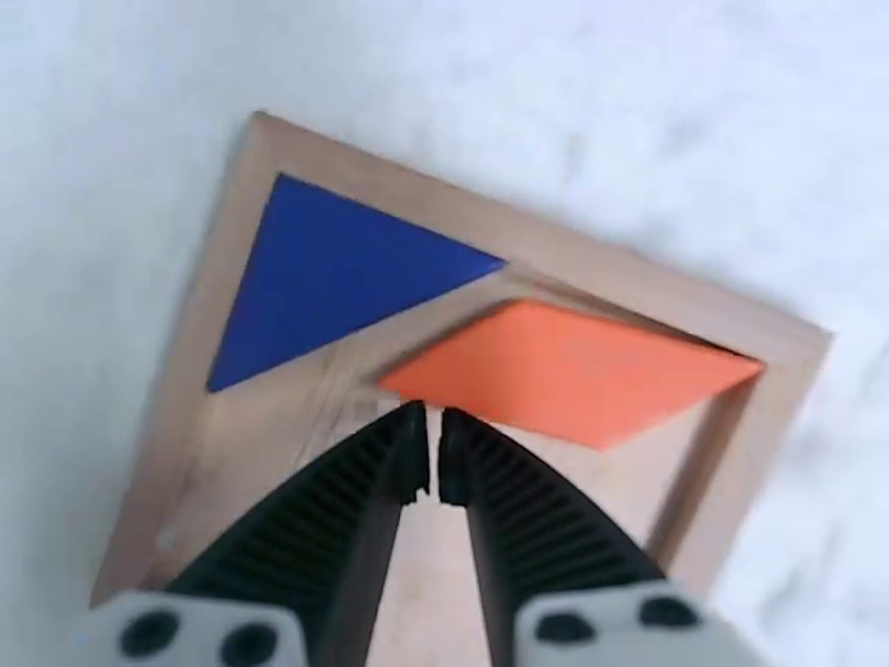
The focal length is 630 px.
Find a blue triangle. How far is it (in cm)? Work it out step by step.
Location: (327, 271)
Edges: (292, 177), (358, 330)
Span in pixels = sqrt((358 - 292)^2 + (330 - 177)^2) = 167 px
Physical span ≈ 3.7 cm
Distance from the camera = focal length * physical span / span in pixels = 630 * 3.7 / 167 = 14.0 cm
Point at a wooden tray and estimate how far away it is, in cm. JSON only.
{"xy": [778, 382], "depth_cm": 14.0}
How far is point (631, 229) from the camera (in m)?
0.14
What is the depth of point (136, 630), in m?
0.07
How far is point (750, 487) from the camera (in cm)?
14.3
